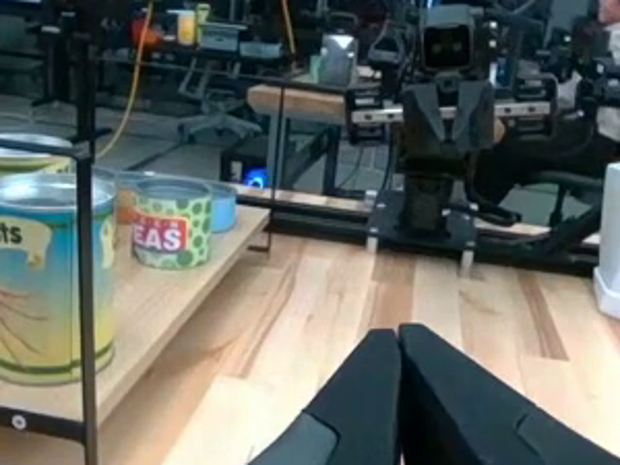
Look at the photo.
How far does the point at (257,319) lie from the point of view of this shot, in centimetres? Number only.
56.1
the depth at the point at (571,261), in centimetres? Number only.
72.8
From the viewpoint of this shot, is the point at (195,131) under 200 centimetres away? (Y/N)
N
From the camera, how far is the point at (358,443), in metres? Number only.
0.066
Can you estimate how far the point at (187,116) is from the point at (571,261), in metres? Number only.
3.042
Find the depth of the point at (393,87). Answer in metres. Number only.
0.638
